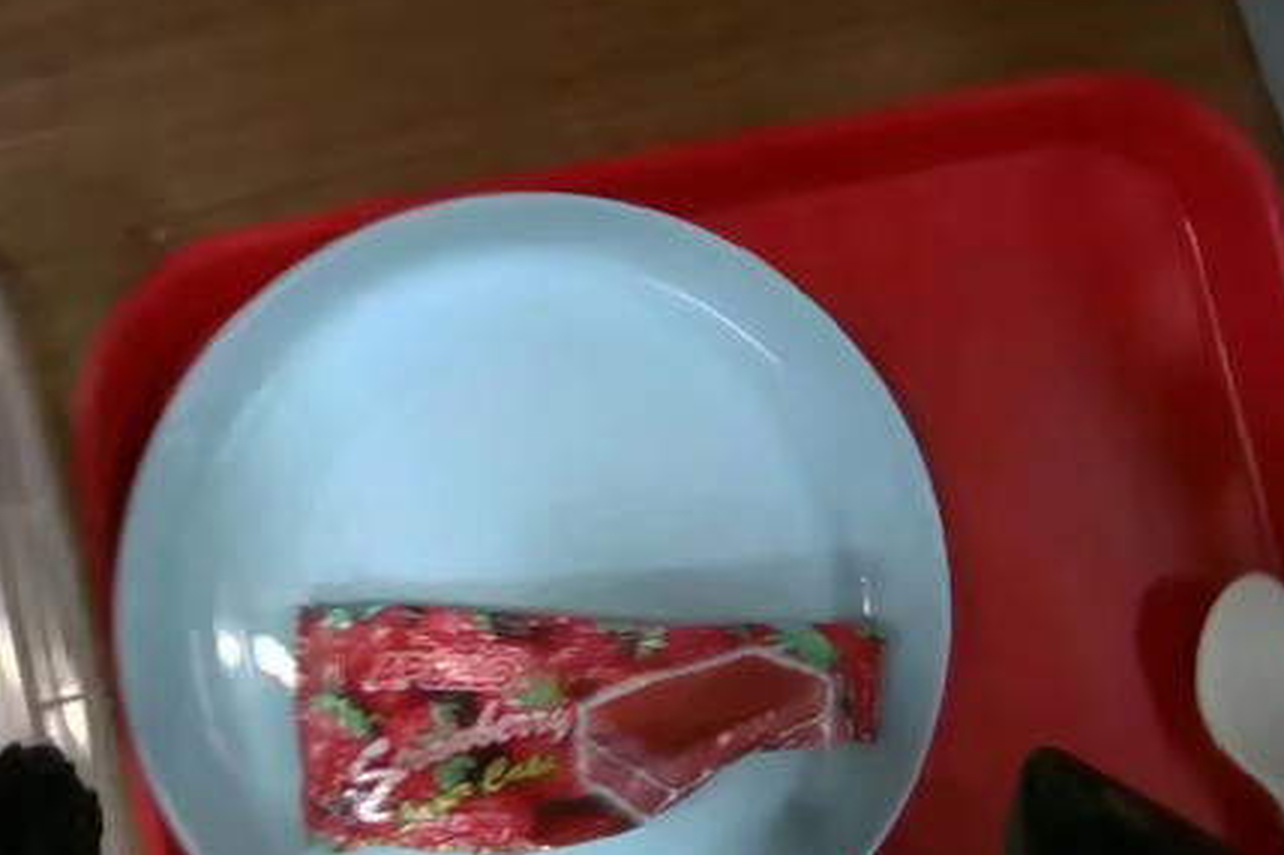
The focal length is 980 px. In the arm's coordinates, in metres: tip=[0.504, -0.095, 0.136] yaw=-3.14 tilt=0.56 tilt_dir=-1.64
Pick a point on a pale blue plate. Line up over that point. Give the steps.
Pale blue plate: pixel (550, 406)
Spot straight below the gripper: (520, 652)
Gap right in the image ≈ 0.007 m
Gap up in the image ≈ 0.060 m
Image right, in the arm's axes = (cos(yaw), sin(yaw)) = (cos(-3.14), sin(-3.14)) = (-1.000, -0.002)
Image up, in the arm's axes = (-sin(yaw), cos(yaw)) = (0.002, -1.000)
Move = gap right × image right + gap up × image up = 0.007 × (-1.000, -0.002) + 0.060 × (0.002, -1.000) = (-0.007, -0.060) m
Goal = tip + move = (0.504, -0.095) + (-0.007, -0.060) = (0.497, -0.155) m
Length of the move = √((-0.007)² + (-0.060)²) = 0.060 m
Lined up to begin with (within 0.02 m)? 0.060 ≥ 0.02, so no
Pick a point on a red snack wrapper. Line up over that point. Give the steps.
Red snack wrapper: pixel (595, 721)
Spot straight below the gripper: (520, 652)
Gap right in the image ≈ 0.019 m
Gap up in the image ≈ -0.016 m
Image right, in the arm's axes = (cos(yaw), sin(yaw)) = (cos(-3.14), sin(-3.14)) = (-1.000, -0.002)
Image up, in the arm's axes = (-sin(yaw), cos(yaw)) = (0.002, -1.000)
Move = gap right × image right + gap up × image up = 0.019 × (-1.000, -0.002) + (-0.016) × (0.002, -1.000) = (-0.019, 0.016) m
Goal = tip + move = (0.504, -0.095) + (-0.019, 0.016) = (0.485, -0.079) m
Length of the move = √((-0.019)² + 0.016²) = 0.025 m
Lined up to begin with (within 0.02 m)? 0.025 ≥ 0.02, so no
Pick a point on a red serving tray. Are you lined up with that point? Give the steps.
Red serving tray: pixel (1045, 271)
Spot straight below the gripper: (520, 652)
Gap right in the image ≈ 0.136 m
Gap up in the image ≈ 0.099 m
Image right, in the arm's axes = (cos(yaw), sin(yaw)) = (cos(-3.14), sin(-3.14)) = (-1.000, -0.002)
Image up, in the arm's axes = (-sin(yaw), cos(yaw)) = (0.002, -1.000)
Move = gap right × image right + gap up × image up = 0.136 × (-1.000, -0.002) + 0.099 × (0.002, -1.000) = (-0.136, -0.099) m
Goal = tip + move = (0.504, -0.095) + (-0.136, -0.099) = (0.368, -0.194) m
Length of the move = √((-0.136)² + (-0.099)²) = 0.168 m
Lined up (within 0.02 m)? 0.168 ≥ 0.02, so no
